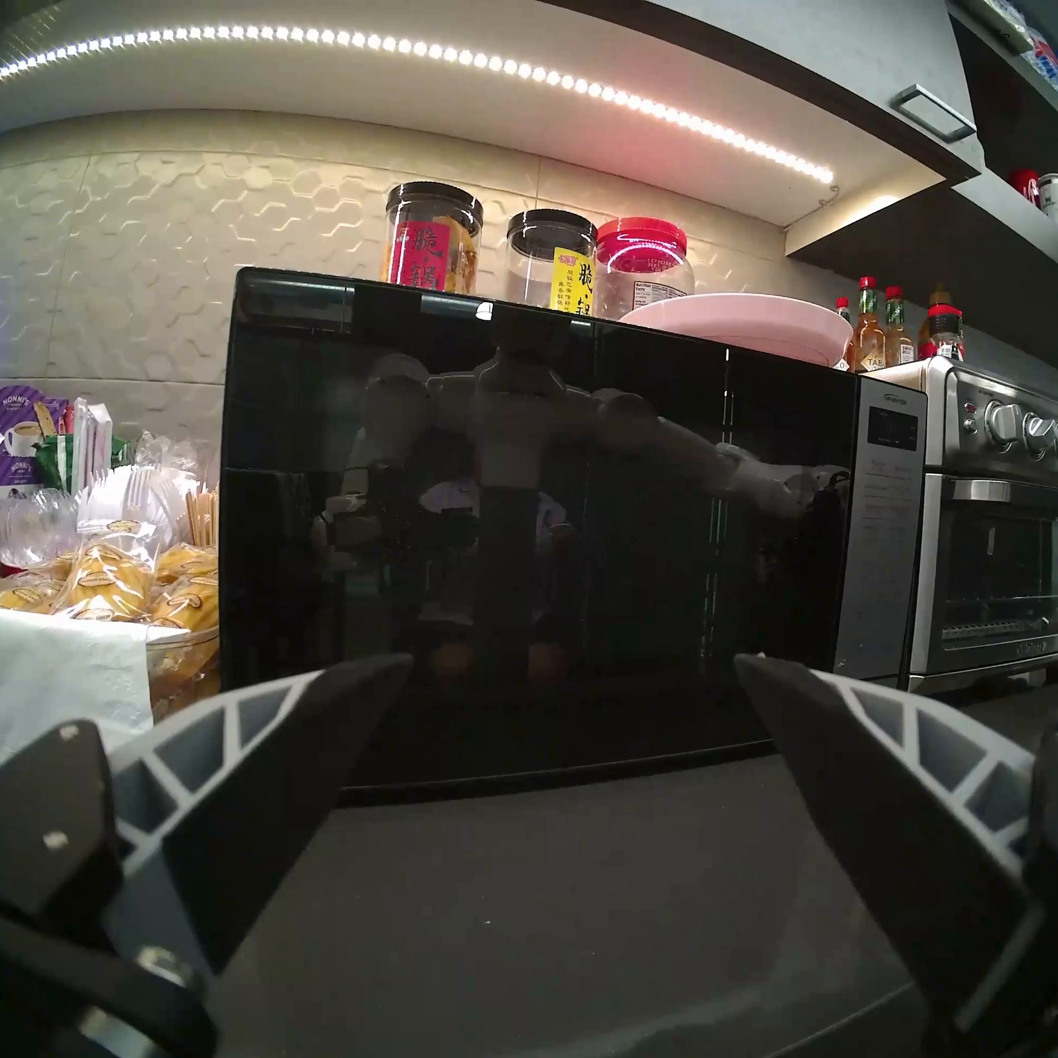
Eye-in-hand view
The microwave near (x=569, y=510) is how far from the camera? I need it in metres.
0.316 meters.
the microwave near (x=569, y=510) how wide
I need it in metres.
0.289 meters.
